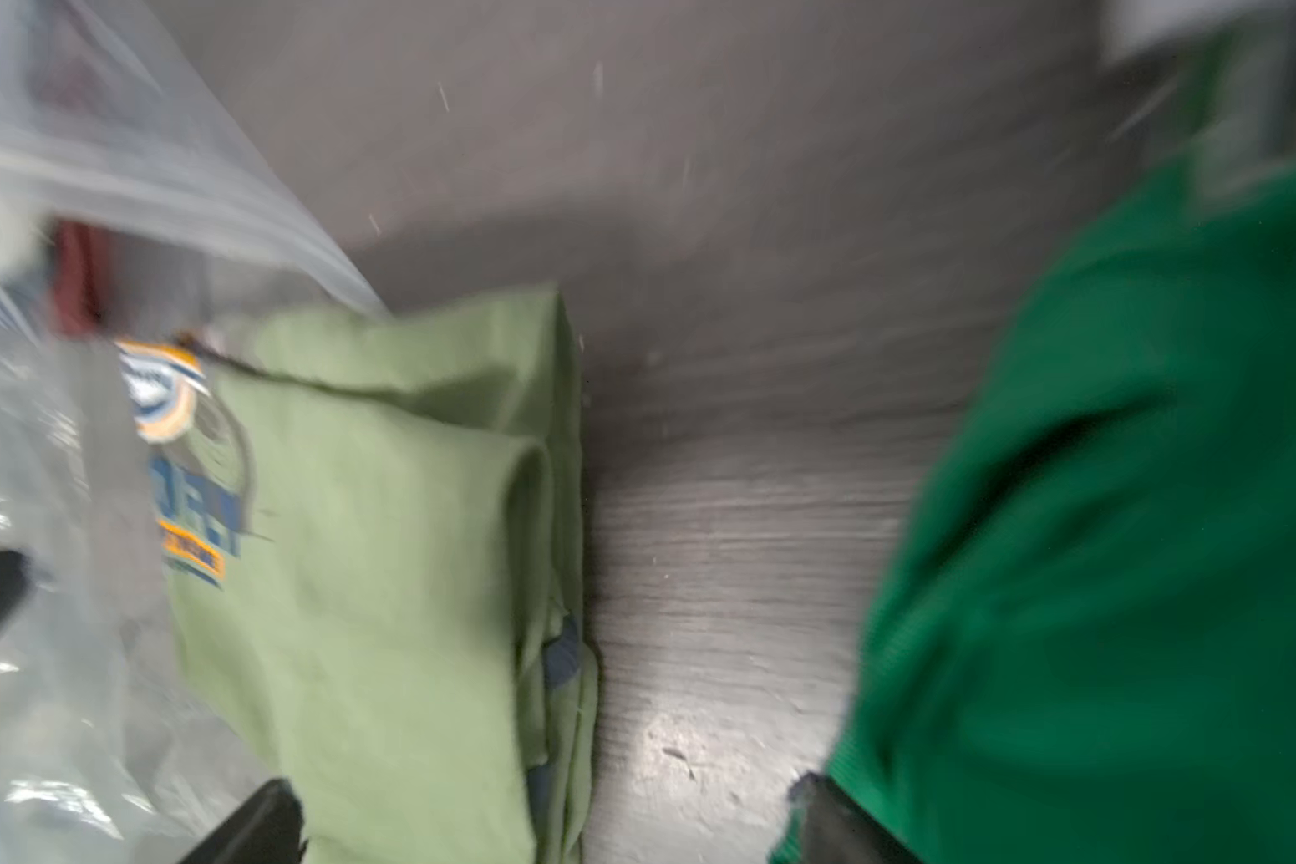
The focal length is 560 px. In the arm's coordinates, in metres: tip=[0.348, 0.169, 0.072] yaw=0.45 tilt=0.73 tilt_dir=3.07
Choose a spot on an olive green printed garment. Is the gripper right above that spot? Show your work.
Olive green printed garment: at (378, 544)
Spot straight below the gripper: (710, 681)
Error right in the image ≈ -0.063 m
Error up in the image ≈ 0.031 m
Image right, in the arm's axes = (cos(yaw), sin(yaw)) = (cos(0.45), sin(0.45)) = (0.900, 0.435)
Image up, in the arm's axes = (-sin(yaw), cos(yaw)) = (-0.435, 0.900)
Move = error right · image right + error up · image up = -0.063 · (0.900, 0.435) + 0.031 · (-0.435, 0.900) = (-0.070, 0.000) m
Target = tip + move = (0.348, 0.169) + (-0.070, 0.000) = (0.278, 0.169) m
Distance to move = √((-0.070)² + 0.000²) = 0.070 m
Lined up (within 0.02 m)? 0.070 ≥ 0.02, so no
